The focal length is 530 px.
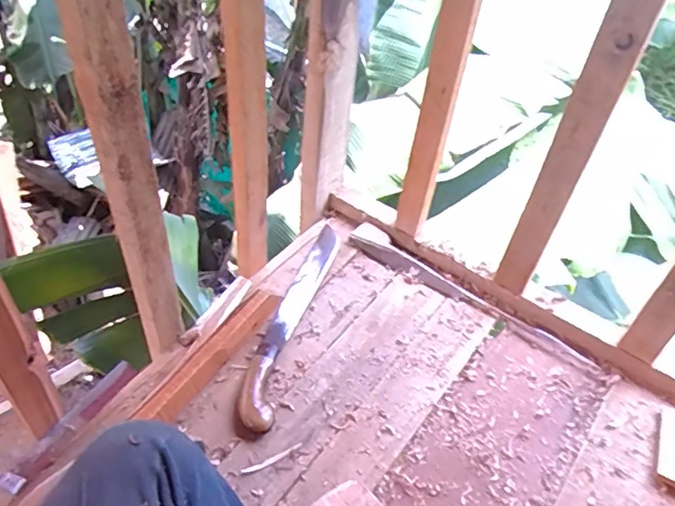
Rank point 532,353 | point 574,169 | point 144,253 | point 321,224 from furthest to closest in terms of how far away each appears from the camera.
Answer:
point 321,224 → point 532,353 → point 574,169 → point 144,253

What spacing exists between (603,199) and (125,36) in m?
1.449

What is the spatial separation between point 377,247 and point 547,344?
31.9cm

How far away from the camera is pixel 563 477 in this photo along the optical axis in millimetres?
717

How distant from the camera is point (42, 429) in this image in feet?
2.139

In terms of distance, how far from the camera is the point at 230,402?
2.488 feet

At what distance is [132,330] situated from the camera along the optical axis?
128.7 centimetres

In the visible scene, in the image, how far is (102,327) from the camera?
1208 millimetres

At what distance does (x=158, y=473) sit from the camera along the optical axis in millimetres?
447

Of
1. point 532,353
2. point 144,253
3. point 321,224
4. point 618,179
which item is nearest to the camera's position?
point 144,253

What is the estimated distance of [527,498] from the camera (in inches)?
27.49

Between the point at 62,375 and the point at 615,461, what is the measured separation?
5.891ft

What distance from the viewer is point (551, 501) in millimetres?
695

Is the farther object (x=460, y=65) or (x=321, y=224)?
(x=321, y=224)

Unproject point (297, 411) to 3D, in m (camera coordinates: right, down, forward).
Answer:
(-0.058, 0.225, 0.754)

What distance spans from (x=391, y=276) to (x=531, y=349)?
25.0 cm

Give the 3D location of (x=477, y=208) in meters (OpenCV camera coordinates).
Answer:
(0.438, -0.142, 1.730)

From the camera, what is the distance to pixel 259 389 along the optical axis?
74.7cm

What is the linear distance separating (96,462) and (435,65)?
0.652m

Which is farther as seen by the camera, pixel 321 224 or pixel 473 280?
pixel 321 224

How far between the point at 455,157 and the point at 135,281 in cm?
114.9

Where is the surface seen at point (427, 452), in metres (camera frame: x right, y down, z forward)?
(0.120, 0.268, 0.731)

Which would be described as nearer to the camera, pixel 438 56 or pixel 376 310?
pixel 438 56
